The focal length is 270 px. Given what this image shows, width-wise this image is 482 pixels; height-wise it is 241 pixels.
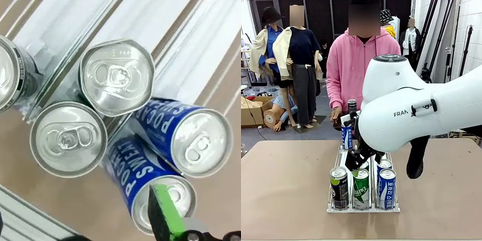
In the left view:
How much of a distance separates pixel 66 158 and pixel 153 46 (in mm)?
192

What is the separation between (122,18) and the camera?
296mm

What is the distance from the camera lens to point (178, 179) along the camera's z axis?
0.189 m

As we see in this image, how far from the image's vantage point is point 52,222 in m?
0.469

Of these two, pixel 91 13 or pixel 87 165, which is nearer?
pixel 87 165

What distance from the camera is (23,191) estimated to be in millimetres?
308

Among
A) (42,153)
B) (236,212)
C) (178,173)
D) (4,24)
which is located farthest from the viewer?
(236,212)

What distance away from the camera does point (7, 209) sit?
450 mm

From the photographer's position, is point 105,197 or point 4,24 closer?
point 4,24

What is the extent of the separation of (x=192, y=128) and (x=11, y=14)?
239mm

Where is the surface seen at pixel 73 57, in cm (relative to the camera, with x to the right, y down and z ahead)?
(-5.2, -7.1, 29.0)

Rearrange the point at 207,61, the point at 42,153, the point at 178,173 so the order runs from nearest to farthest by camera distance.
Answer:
the point at 42,153 → the point at 178,173 → the point at 207,61

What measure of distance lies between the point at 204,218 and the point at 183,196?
8.17 inches

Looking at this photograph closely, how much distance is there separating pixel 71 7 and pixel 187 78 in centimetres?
16.3

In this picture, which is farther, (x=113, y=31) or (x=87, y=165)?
(x=113, y=31)

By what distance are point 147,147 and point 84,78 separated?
117 millimetres

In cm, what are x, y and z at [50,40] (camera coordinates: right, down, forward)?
(-7.8, -9.1, 28.4)

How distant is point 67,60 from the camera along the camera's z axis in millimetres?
289

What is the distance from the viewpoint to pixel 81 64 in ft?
0.542

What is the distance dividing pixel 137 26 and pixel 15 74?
18.9cm

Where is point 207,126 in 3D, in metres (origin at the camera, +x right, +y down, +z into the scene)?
(0.064, 0.004, 0.189)

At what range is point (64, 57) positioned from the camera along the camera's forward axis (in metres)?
0.288

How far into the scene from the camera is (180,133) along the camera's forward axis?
0.186 meters
